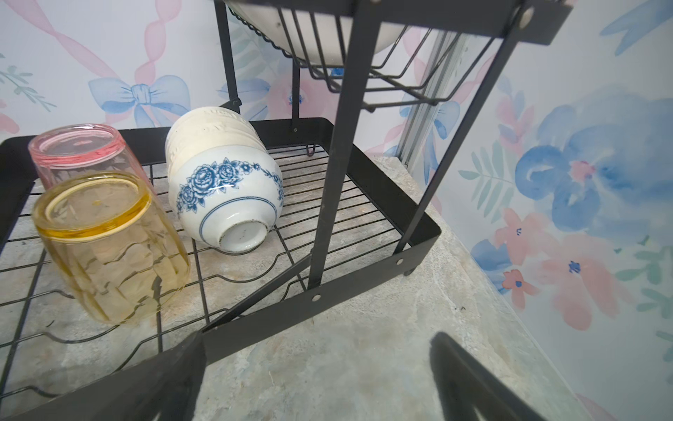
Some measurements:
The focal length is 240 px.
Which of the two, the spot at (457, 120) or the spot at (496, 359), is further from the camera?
The spot at (457, 120) is the farther one.

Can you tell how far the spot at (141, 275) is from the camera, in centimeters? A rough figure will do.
Roughly 18 centimetres.

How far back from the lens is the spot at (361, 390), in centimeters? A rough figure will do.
Close to 20 centimetres.

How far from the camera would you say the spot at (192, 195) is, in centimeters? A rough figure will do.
Close to 20 centimetres.

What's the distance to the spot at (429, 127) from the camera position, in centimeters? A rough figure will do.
Approximately 48 centimetres.

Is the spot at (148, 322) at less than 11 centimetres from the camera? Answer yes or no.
no

